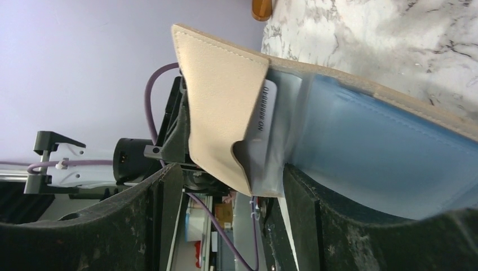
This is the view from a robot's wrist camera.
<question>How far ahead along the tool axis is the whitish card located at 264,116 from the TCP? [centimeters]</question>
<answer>0.8 cm</answer>
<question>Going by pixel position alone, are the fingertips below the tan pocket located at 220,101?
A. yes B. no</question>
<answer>A</answer>
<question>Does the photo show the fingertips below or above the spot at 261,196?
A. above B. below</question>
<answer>A</answer>
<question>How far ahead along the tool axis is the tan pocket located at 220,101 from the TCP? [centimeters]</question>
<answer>1.4 cm</answer>
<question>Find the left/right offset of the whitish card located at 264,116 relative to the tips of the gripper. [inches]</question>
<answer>0.7 in right</answer>
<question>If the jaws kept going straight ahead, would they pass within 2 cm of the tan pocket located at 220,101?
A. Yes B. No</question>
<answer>B</answer>
